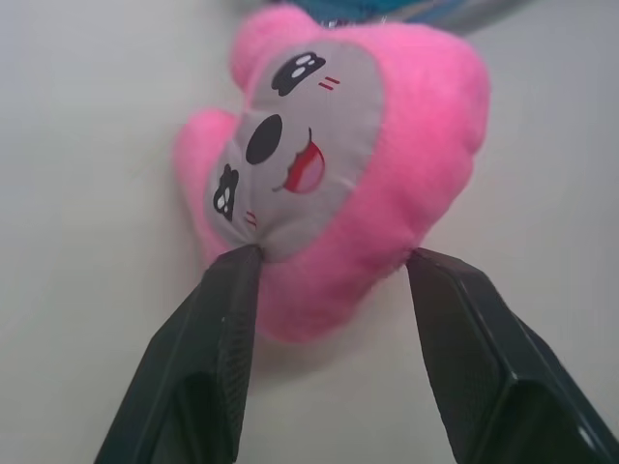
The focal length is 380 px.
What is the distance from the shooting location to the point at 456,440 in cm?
7.1

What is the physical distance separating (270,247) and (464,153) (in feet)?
0.178

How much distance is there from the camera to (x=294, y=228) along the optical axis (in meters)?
0.097

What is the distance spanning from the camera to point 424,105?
0.088 metres

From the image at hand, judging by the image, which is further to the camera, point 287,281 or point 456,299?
point 287,281

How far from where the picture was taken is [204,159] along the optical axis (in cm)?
14.1

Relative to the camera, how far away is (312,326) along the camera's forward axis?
10.4 centimetres

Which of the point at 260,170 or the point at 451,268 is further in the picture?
the point at 260,170

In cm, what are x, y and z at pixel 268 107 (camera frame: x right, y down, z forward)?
(-1.2, -3.8, 11.4)

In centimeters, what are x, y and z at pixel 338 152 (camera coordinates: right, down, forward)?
(0.7, -1.9, 9.2)

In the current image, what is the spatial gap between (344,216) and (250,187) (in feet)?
0.114

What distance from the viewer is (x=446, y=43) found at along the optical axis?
0.098 metres

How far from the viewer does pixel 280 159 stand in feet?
0.340

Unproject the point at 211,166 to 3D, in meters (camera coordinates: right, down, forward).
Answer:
(-0.035, -0.024, 0.135)

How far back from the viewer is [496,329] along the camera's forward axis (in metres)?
0.064

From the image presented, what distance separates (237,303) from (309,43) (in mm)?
83

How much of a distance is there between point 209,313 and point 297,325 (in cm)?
4.1

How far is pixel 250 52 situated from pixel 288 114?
5.0cm

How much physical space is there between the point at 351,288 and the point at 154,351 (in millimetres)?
50

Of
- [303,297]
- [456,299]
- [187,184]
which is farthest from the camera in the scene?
[187,184]

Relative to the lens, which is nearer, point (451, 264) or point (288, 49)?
point (451, 264)

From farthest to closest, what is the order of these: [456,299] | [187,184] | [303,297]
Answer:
[187,184]
[303,297]
[456,299]

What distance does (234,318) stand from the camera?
0.225 ft
